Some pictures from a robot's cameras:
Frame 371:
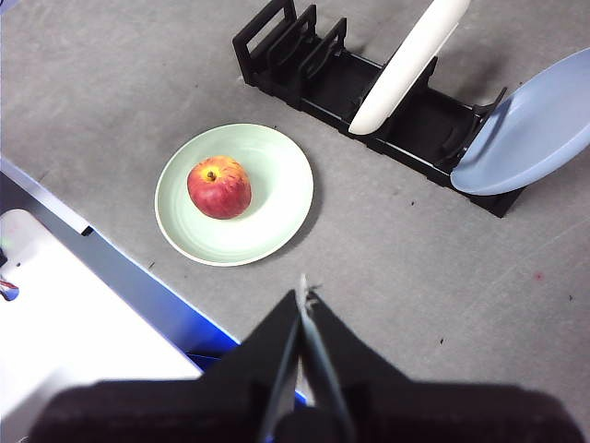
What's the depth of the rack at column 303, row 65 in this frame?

about 52.5 cm

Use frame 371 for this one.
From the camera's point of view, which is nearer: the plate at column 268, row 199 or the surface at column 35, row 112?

the plate at column 268, row 199

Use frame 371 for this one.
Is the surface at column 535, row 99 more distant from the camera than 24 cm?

yes

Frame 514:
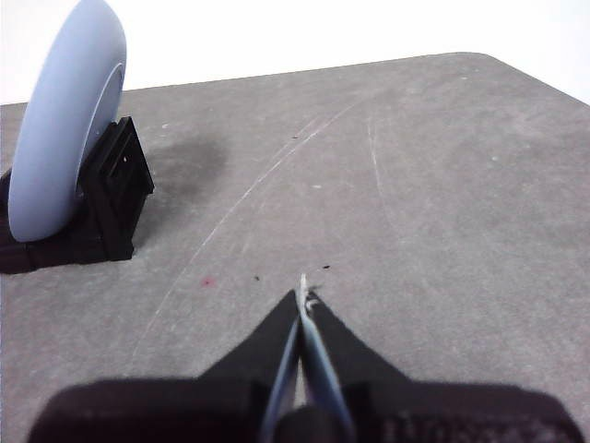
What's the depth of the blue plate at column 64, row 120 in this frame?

about 25.4 cm

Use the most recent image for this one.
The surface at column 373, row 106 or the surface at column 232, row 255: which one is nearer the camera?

the surface at column 232, row 255

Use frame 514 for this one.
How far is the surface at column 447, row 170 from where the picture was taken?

about 41.7 cm

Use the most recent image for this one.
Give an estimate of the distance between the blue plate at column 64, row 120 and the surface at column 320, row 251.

about 19.5 cm

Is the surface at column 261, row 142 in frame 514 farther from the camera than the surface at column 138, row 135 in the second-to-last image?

no

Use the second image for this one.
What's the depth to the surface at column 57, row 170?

about 26.6 cm

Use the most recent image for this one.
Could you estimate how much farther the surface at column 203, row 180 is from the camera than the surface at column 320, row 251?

about 11.1 cm

